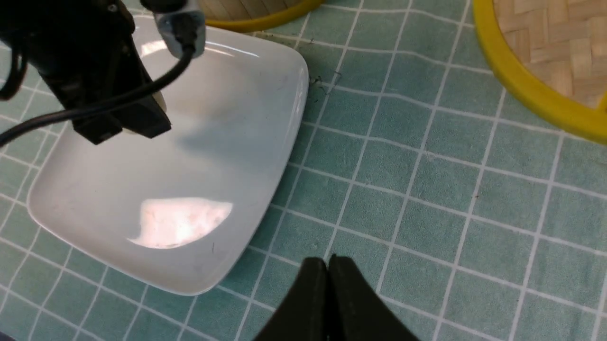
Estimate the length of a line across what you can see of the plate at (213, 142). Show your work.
Physical span: about 23.9 cm
Edge pixels: (111, 266), (238, 34)
Apparent span = sqrt((238 - 111)^2 + (266 - 34)^2) = 264 px
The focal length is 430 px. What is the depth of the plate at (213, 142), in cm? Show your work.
Depth = focal length * physical span / apparent span = 430 * 23.9 / 264 = 38.9 cm
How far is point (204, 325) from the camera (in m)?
0.355
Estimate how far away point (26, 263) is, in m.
0.420
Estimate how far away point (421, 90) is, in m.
0.360
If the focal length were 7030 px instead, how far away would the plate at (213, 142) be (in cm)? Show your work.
Depth = focal length * physical span / apparent span = 7030 * 23.9 / 264 = 636.4 cm
